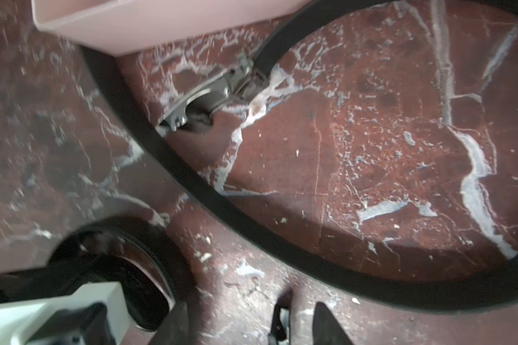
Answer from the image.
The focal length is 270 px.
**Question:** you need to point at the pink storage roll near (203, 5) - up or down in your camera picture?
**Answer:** up

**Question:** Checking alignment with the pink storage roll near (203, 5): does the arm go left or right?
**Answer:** left

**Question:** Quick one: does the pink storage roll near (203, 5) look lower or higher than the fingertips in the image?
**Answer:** Higher

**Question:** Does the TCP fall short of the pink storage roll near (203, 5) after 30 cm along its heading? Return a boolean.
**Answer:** False

